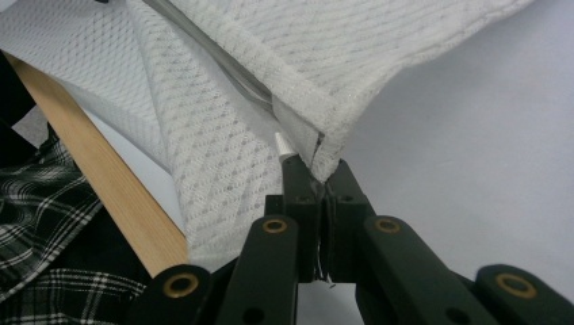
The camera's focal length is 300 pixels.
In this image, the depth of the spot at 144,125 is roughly 189 millimetres.
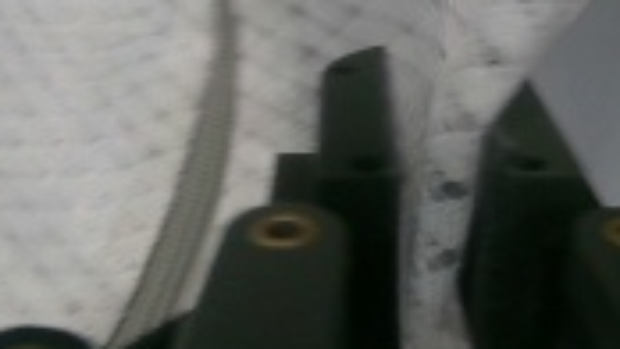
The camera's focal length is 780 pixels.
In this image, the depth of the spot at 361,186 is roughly 82 millimetres.
